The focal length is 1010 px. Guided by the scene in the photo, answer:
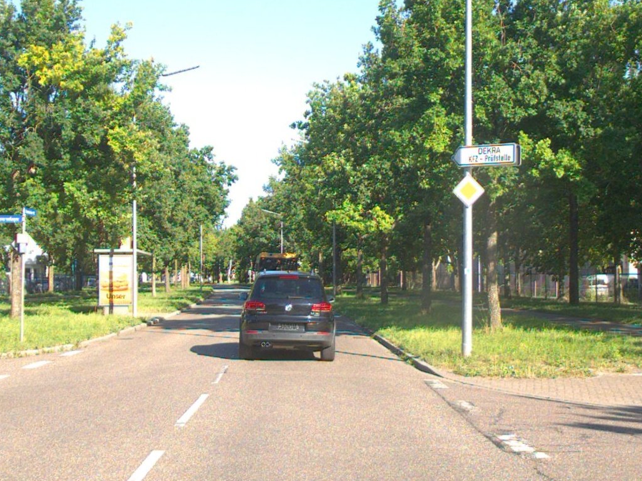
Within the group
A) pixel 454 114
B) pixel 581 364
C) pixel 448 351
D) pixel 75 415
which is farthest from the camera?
pixel 454 114

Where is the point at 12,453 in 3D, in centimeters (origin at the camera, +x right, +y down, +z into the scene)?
(-272, 180, 890)

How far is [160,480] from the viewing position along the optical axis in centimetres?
766

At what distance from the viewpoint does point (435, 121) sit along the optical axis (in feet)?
70.8

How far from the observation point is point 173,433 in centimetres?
1008

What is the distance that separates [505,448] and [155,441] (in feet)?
10.8

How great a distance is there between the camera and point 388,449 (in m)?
9.07

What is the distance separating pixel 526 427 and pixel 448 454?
6.67ft

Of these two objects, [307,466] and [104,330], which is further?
[104,330]

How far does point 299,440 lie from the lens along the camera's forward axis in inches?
377

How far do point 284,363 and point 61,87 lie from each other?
492 inches

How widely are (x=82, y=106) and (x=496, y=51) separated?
1198cm

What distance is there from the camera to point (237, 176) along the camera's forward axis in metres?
78.2

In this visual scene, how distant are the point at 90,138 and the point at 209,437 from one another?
19.0 metres

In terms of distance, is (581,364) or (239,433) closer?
(239,433)

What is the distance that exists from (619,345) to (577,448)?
10574mm

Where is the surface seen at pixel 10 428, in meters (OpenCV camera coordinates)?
(-3.24, 1.87, 10.49)

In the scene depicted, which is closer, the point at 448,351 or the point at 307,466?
the point at 307,466

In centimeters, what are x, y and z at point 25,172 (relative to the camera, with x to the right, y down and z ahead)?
(-853, -188, 2933)

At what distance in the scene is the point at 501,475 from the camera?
7.99 m

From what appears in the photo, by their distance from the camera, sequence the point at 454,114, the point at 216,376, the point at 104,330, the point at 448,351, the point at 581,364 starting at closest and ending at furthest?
the point at 216,376 → the point at 581,364 → the point at 448,351 → the point at 454,114 → the point at 104,330

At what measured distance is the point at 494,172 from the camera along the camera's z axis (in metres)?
21.9

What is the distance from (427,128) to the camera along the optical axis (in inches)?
869
